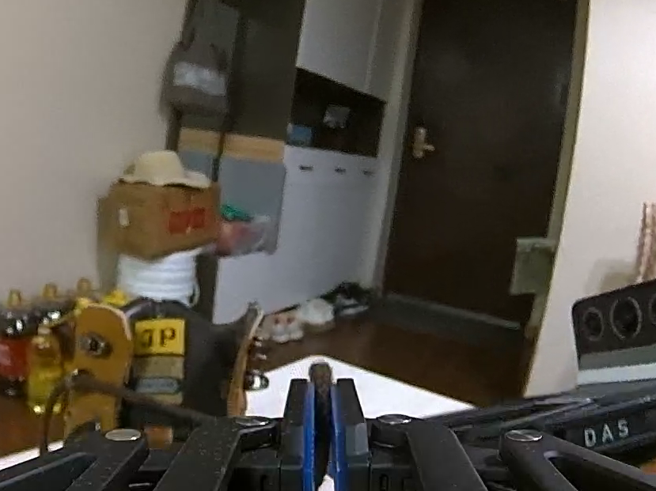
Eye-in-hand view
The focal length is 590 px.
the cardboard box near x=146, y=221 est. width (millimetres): 256
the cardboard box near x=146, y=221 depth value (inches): 81.2
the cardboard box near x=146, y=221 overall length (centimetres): 48.0
